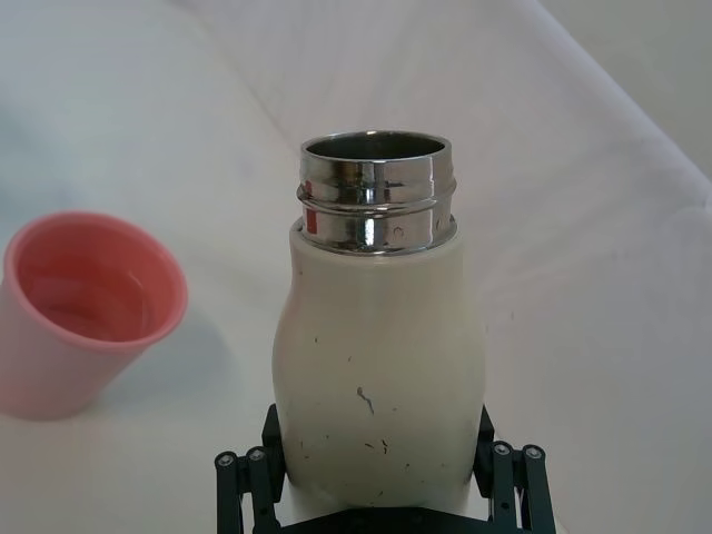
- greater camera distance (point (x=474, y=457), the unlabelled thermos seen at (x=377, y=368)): point (x=474, y=457)
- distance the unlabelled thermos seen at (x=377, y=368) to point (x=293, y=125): 495 millimeters
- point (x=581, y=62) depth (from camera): 387 millimeters
